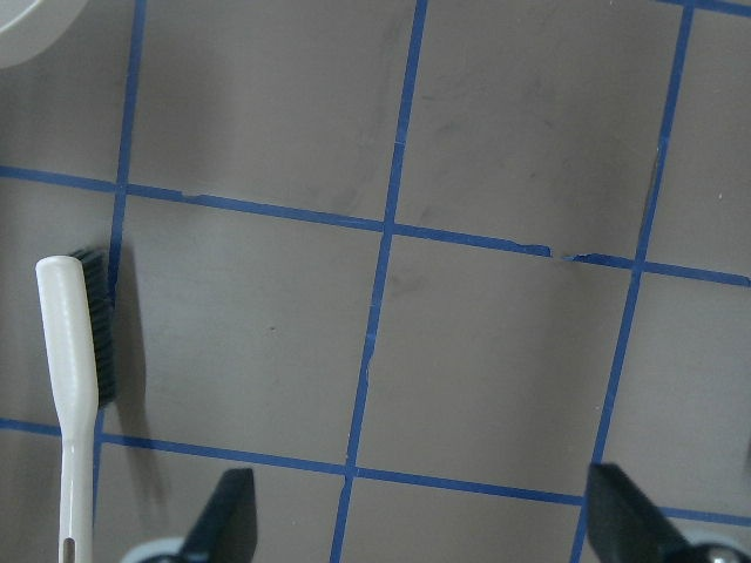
Seen from the hand camera, aiming at the white brush handle seen at column 61, row 282 calls for a shift up.
The lateral shift required before the jaws line up with the white brush handle seen at column 61, row 282 is 0.272 m left.
